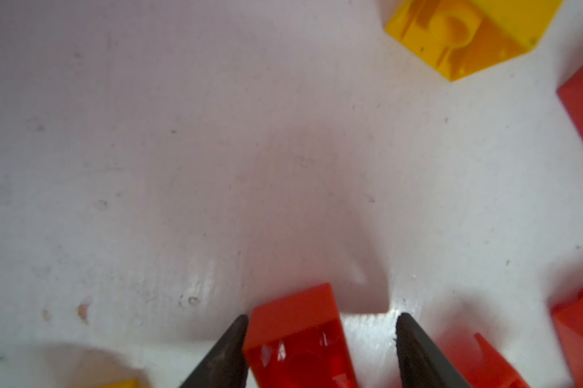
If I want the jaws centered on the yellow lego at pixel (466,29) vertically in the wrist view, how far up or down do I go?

You need 9.7 cm up.

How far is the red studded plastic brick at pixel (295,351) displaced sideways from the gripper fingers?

From here, 0.8 cm left.

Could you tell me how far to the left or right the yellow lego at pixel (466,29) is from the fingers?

Probably 4.2 cm right.

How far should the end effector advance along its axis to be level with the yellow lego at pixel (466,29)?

I'd say 1.8 cm.

